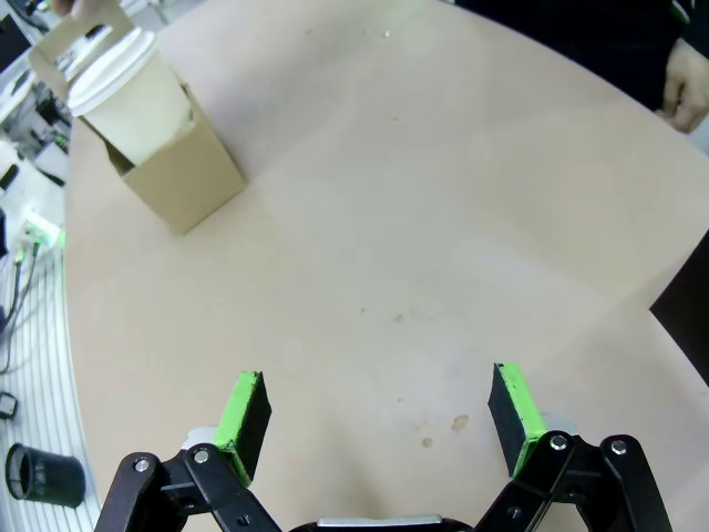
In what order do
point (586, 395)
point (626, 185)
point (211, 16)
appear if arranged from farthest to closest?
point (211, 16) → point (626, 185) → point (586, 395)

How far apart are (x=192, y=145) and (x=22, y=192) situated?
0.599 metres

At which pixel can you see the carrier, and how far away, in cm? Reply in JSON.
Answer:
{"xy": [183, 166], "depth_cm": 31.8}

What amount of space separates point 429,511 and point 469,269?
0.158 metres

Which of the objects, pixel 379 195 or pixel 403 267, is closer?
pixel 403 267

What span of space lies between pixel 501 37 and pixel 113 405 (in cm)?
54.5

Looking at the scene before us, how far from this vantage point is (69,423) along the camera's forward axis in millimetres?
487

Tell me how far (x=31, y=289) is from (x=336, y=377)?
79.3cm

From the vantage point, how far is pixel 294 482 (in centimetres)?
23.5

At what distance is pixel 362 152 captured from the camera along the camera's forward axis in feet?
1.143

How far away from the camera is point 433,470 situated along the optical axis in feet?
0.708

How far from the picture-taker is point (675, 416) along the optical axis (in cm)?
18.1

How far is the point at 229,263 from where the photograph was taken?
1.091ft

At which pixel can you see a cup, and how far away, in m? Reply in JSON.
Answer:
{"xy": [123, 93], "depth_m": 0.252}

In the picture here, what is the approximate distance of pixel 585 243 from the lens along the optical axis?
0.251 m

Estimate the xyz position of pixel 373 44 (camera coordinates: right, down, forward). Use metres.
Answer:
(0.023, -0.275, 0.431)

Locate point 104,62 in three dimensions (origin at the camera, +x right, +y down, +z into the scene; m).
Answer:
(-0.194, -0.165, 0.240)

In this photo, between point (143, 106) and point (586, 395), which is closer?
point (586, 395)

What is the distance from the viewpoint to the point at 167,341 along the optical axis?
31.5cm
